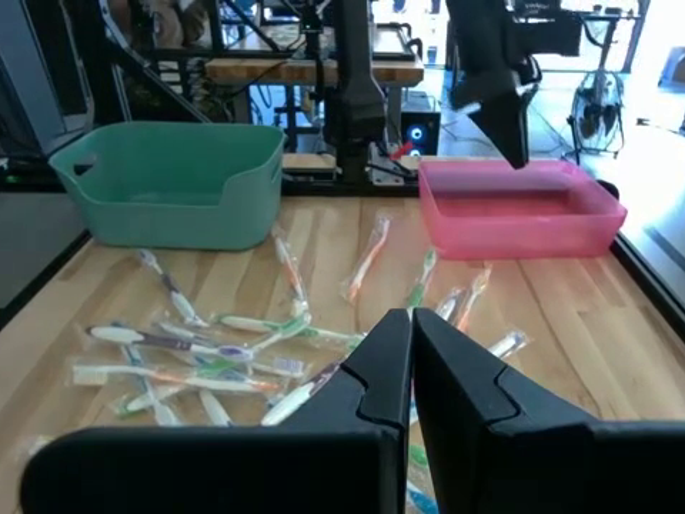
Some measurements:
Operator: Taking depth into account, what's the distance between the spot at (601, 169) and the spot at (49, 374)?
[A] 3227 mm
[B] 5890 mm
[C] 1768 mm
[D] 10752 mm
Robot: A
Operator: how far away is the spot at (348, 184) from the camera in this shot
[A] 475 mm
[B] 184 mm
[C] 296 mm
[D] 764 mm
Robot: D
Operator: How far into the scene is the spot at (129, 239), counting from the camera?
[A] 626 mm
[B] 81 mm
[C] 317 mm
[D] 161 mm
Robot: A
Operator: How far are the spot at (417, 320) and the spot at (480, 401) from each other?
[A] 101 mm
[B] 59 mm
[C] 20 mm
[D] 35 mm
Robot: D
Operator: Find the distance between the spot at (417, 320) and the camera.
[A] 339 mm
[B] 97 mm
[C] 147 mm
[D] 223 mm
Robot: B
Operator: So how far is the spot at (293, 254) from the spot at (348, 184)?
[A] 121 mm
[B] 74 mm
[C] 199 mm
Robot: C
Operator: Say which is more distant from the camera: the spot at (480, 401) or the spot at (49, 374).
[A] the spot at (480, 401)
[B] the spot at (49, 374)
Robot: B
